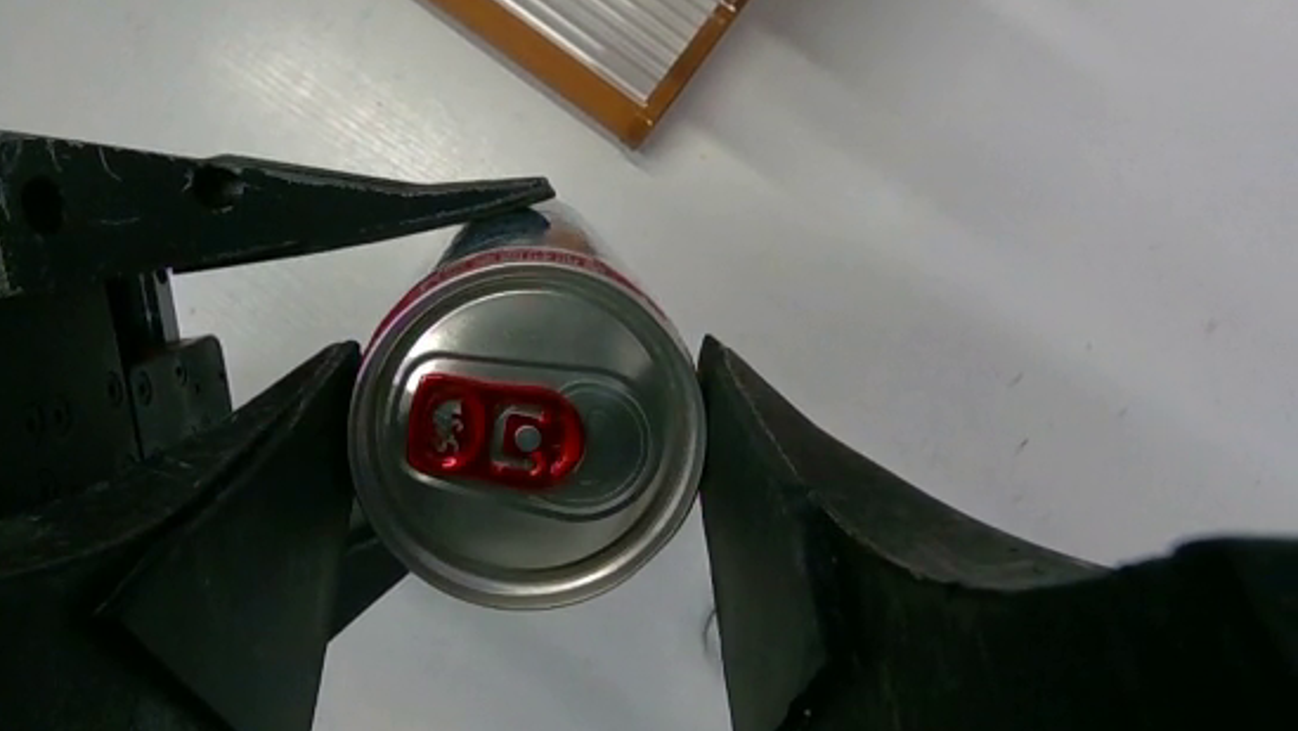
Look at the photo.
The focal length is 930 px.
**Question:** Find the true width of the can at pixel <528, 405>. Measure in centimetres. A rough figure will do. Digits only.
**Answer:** 5

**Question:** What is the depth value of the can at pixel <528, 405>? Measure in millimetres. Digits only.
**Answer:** 128

